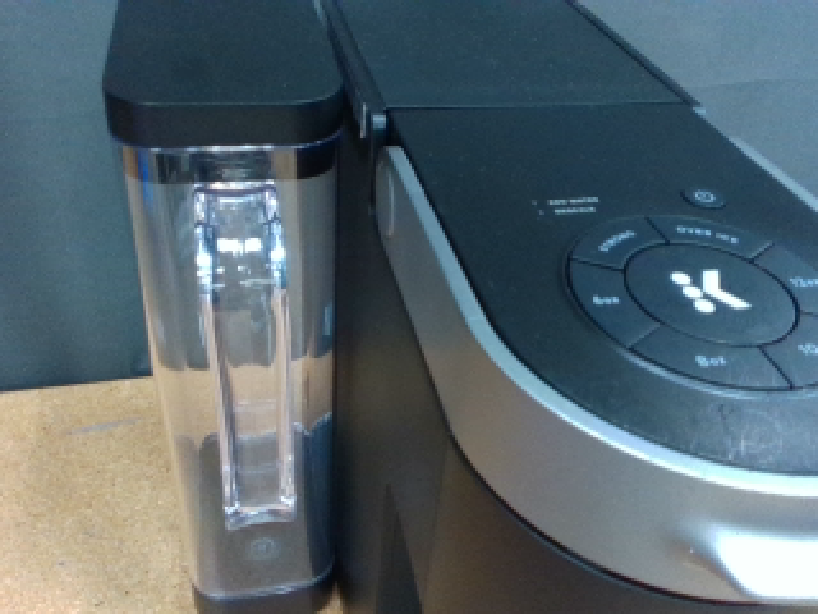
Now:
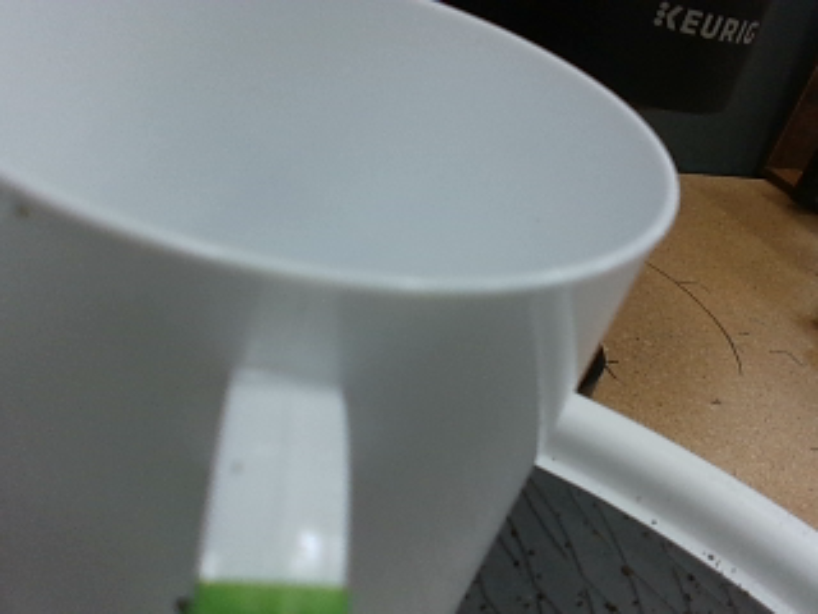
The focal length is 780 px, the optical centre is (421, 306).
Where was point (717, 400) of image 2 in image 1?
out of view
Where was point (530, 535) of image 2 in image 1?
out of view
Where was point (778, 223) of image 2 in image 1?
out of view
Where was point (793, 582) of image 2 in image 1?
out of view
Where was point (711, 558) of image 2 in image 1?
out of view
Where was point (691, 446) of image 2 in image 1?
out of view
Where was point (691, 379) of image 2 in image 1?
out of view
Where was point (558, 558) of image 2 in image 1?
out of view
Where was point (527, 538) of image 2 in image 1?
out of view
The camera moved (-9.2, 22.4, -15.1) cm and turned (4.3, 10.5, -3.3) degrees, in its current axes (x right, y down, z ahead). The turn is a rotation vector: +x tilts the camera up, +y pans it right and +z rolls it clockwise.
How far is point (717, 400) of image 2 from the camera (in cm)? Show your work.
In image 1: out of view, so can't triangulate
Depth by eye ≈ 53.5 cm
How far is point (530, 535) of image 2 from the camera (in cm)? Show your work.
In image 1: out of view, so can't triangulate
Depth by eye ≈ 14.8 cm
